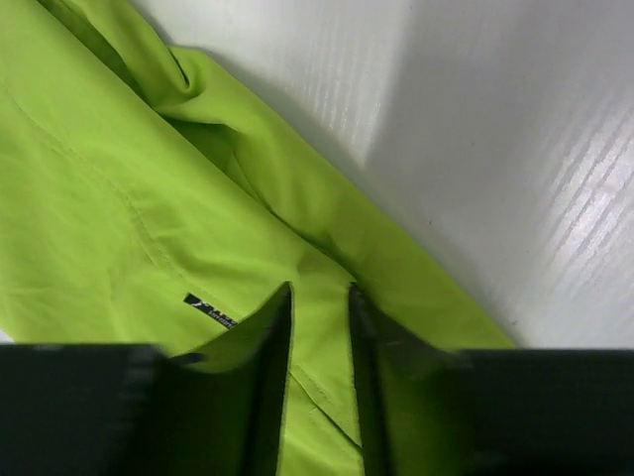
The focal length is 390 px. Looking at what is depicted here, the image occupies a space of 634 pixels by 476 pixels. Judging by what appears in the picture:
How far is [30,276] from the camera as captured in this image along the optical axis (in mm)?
219

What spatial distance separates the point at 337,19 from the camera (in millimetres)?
128

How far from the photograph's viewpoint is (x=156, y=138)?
14.6 cm

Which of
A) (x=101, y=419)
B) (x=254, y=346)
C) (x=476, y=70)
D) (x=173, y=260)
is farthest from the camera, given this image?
(x=173, y=260)

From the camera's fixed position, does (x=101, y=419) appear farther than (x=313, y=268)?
No

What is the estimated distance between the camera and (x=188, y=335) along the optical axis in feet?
0.599

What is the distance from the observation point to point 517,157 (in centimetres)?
12.6

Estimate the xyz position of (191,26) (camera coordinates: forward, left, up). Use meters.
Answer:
(0.148, 0.050, 0.086)

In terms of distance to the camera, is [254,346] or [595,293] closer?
[254,346]

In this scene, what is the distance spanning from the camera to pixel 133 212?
0.172 m

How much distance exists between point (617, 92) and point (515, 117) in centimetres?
2.8

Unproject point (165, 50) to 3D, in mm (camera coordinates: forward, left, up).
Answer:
(147, 60, 75)

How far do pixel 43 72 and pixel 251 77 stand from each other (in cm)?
9.1

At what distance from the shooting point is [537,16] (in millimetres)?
108

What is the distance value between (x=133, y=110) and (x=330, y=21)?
0.083 m

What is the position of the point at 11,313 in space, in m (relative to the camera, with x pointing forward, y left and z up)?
(0.225, 0.188, -0.046)

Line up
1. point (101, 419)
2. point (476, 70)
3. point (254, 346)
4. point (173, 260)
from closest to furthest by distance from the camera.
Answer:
1. point (101, 419)
2. point (254, 346)
3. point (476, 70)
4. point (173, 260)

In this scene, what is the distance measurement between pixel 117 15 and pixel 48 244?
0.137 metres

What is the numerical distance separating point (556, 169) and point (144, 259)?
0.174m

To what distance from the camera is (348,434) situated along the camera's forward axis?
172mm

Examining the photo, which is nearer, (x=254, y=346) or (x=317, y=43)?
(x=254, y=346)

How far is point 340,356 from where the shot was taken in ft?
0.525

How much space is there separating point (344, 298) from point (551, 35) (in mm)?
111
